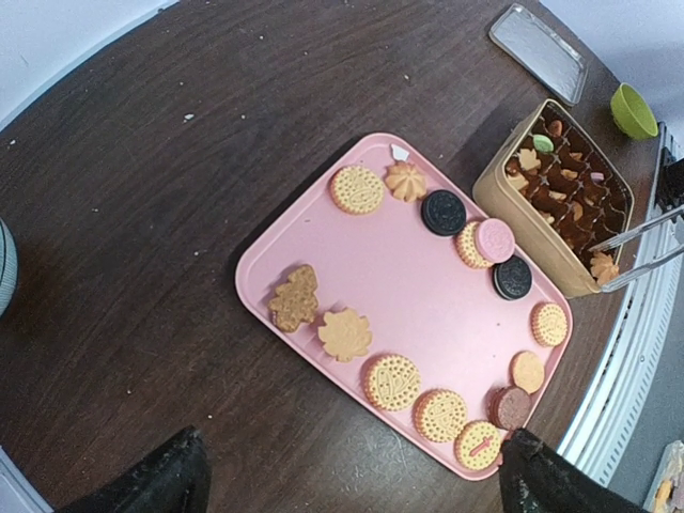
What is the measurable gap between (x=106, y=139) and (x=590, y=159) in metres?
0.560

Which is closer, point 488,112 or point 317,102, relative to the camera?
point 317,102

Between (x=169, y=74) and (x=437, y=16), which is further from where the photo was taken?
(x=437, y=16)

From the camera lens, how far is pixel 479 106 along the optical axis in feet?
1.329

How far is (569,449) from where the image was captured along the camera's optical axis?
1.074ft

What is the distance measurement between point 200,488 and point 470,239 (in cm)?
31.2

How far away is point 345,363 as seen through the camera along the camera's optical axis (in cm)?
29.0

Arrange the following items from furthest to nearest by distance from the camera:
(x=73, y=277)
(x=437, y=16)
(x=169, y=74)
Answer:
(x=437, y=16) > (x=169, y=74) > (x=73, y=277)

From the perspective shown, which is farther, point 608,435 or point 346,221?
point 608,435

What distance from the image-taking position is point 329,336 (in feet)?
0.918

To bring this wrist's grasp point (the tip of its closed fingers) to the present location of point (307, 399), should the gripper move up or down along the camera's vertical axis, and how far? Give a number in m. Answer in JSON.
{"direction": "down", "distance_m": 0.054}

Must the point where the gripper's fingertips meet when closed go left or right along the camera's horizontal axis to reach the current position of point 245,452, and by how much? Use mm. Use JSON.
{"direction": "left", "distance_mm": 87}

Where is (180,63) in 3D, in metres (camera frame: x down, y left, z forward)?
(-0.224, 0.188, 0.321)

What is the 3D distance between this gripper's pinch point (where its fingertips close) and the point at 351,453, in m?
0.210

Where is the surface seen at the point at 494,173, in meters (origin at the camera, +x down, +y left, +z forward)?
(-0.093, -0.141, 0.329)

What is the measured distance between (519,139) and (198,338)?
36.0cm

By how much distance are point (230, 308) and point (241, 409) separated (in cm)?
8.3

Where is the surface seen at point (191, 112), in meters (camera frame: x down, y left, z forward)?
(-0.154, 0.159, 0.312)

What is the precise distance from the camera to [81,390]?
9.13 inches

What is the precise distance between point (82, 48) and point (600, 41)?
922mm

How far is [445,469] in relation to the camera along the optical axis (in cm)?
29.1

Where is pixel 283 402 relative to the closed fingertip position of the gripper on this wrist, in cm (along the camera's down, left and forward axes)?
(5.6, 5.6, 18.1)

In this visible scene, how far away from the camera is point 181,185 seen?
0.294m

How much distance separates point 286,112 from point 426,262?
203 millimetres

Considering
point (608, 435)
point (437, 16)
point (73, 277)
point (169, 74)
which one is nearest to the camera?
point (73, 277)

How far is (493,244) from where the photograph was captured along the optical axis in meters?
0.332

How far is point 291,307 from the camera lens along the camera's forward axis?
0.280m
